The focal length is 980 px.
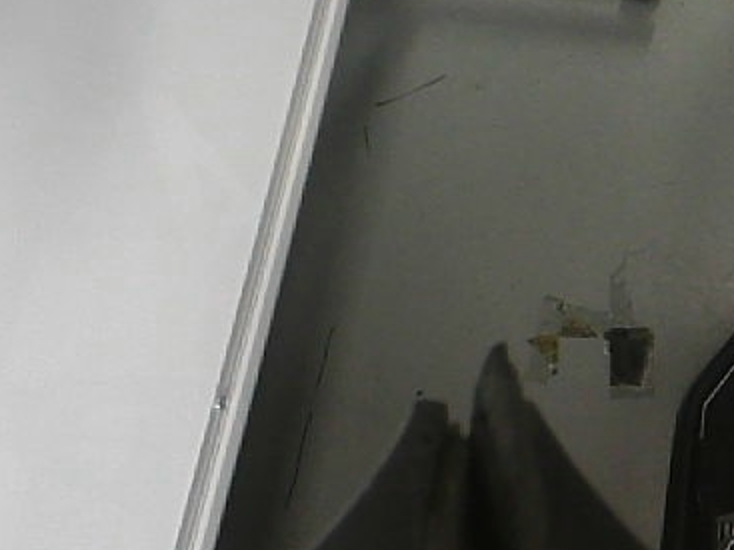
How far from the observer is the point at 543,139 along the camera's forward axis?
3.671ft

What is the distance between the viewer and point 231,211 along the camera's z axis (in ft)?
1.385

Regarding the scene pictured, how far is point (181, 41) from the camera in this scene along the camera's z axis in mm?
407

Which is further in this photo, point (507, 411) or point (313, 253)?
point (313, 253)

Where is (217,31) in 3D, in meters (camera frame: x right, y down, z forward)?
(-0.062, -0.102, 0.418)

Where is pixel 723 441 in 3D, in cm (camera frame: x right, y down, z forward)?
(33.7, 15.8, 90.6)

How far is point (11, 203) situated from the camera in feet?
1.192

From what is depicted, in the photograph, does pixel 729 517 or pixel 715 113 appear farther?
pixel 715 113

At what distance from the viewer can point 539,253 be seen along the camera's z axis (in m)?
1.086

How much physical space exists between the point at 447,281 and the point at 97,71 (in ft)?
2.446

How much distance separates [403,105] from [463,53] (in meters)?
0.097

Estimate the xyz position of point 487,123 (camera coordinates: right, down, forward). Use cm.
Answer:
(14.0, -17.9, 114.0)

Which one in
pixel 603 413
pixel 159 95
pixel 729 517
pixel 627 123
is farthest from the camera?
pixel 627 123

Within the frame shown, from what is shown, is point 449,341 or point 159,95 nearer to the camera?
point 159,95

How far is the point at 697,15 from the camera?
111.6 cm

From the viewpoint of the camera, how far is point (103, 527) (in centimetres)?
38.4

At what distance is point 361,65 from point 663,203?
40.1cm

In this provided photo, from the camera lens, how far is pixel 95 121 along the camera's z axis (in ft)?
1.263

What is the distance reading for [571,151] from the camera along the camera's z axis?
1108 mm

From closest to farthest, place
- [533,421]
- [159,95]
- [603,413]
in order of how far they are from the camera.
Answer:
[533,421], [159,95], [603,413]

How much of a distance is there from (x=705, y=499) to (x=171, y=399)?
0.649 m

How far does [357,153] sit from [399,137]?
0.053m

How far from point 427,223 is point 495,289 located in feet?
0.368
